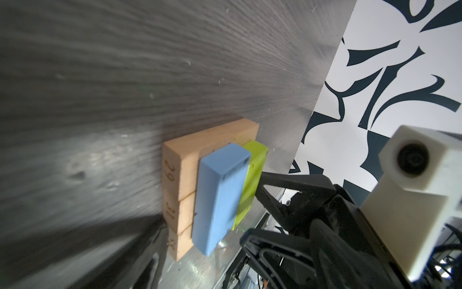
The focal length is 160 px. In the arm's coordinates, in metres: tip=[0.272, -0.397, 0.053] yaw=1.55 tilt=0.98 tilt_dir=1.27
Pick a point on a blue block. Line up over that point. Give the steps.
Blue block: pixel (219, 190)
Spot straight below the gripper: (221, 220)
Error right in the picture ≈ 0.001 m
Error up in the picture ≈ 0.028 m
Picture right, in the arm's axes = (cos(yaw), sin(yaw)) = (cos(1.55), sin(1.55)) = (0.021, 1.000)
Picture up, in the arm's axes = (-sin(yaw), cos(yaw)) = (-1.000, 0.021)
Move = error right × picture right + error up × picture up = 0.001 × (0.021, 1.000) + 0.028 × (-1.000, 0.021) = (-0.028, 0.002) m
Target = tip + move = (0.272, -0.397) + (-0.028, 0.002) = (0.244, -0.395) m
Length of the move = √((-0.028)² + 0.002²) = 0.028 m
Lined up already (within 0.02 m)? 0.028 ≥ 0.02, so no
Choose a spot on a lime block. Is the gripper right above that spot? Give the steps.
Lime block: pixel (252, 175)
Spot straight below the gripper: (221, 220)
Error right in the picture ≈ 0.034 m
Error up in the picture ≈ 0.007 m
Picture right, in the arm's axes = (cos(yaw), sin(yaw)) = (cos(1.55), sin(1.55)) = (0.021, 1.000)
Picture up, in the arm's axes = (-sin(yaw), cos(yaw)) = (-1.000, 0.021)
Move = error right × picture right + error up × picture up = 0.034 × (0.021, 1.000) + 0.007 × (-1.000, 0.021) = (-0.006, 0.034) m
Target = tip + move = (0.272, -0.397) + (-0.006, 0.034) = (0.266, -0.363) m
Length of the move = √((-0.006)² + 0.034²) = 0.035 m
Lined up (within 0.02 m)? 0.035 ≥ 0.02, so no
